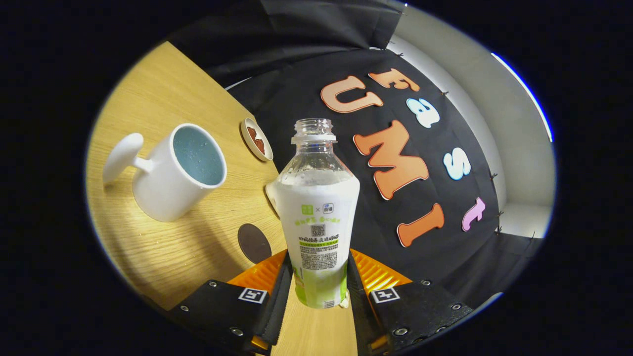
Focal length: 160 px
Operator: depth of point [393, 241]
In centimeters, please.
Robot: Approximately 66 centimeters.
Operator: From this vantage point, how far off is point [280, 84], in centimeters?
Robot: It's roughly 77 centimeters from the lens.
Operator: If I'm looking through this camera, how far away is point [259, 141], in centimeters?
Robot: Close to 46 centimeters.
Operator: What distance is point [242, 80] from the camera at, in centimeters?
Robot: Point [242, 80] sits about 73 centimeters away.
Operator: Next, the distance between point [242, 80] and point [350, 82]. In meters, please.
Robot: Close to 0.68 meters.
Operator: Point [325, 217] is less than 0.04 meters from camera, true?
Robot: No
